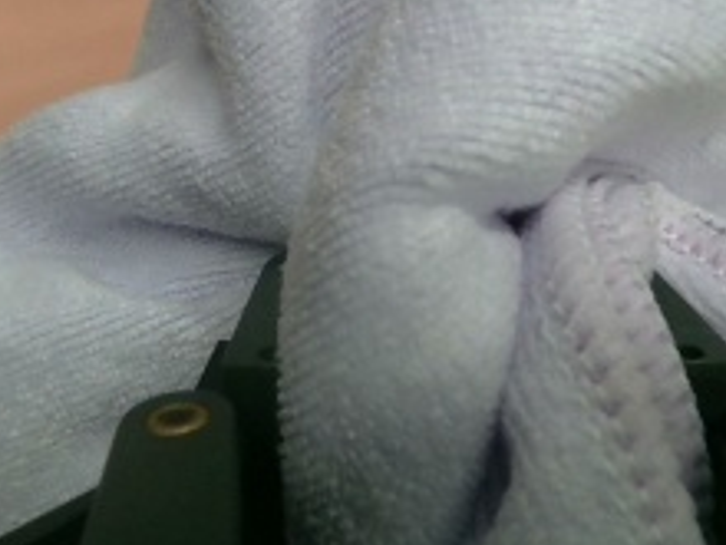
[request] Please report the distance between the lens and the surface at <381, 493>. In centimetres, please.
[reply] 7.1
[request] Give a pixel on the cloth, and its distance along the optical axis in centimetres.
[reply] <410, 189>, 7.1 cm
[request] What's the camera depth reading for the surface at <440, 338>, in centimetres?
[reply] 6.9
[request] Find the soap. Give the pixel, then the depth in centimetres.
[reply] not in the image
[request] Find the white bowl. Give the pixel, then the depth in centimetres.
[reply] no white bowl in this image
